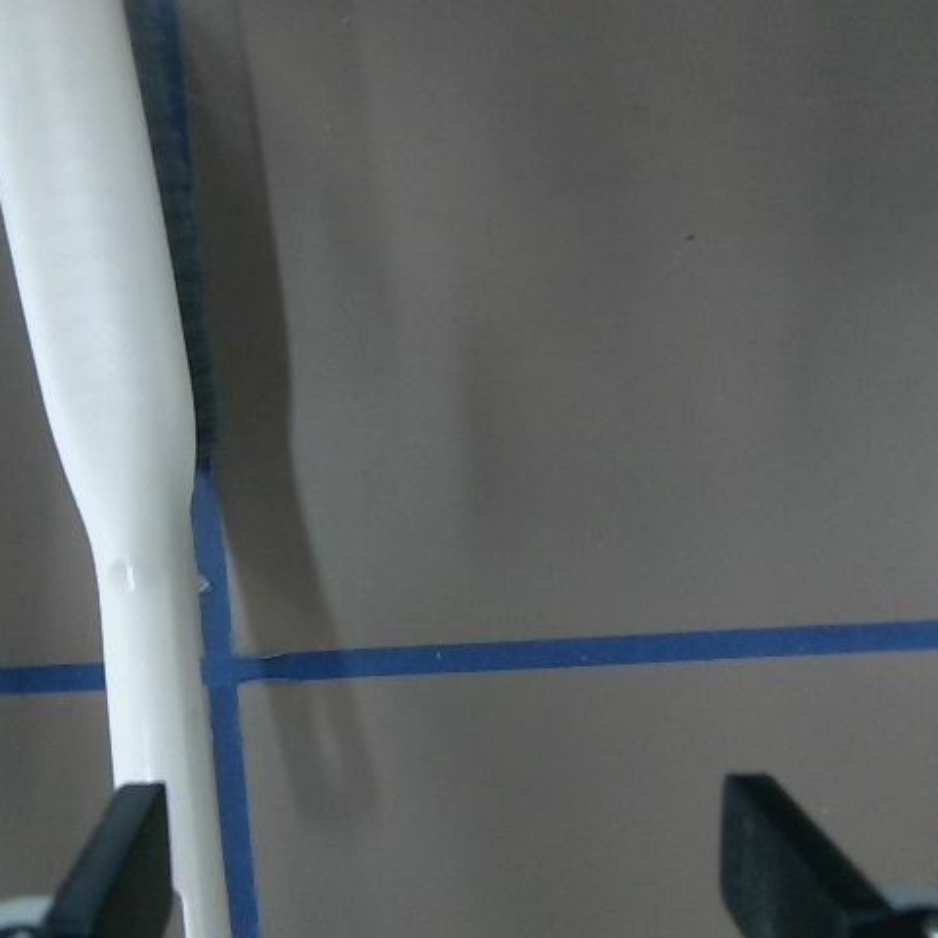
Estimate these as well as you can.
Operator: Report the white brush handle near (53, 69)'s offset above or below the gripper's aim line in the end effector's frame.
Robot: 5.8 inches up.
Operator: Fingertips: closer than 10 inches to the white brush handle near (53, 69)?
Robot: Yes.
